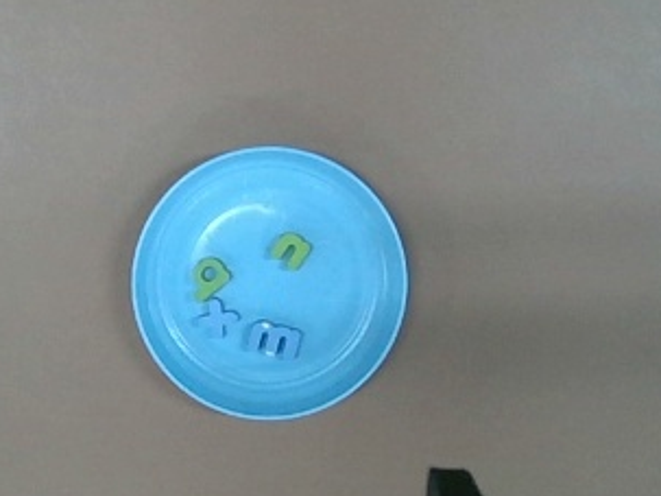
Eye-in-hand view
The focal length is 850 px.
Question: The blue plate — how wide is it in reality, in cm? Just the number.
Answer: 19.8

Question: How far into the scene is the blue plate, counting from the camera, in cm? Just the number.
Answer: 63.4

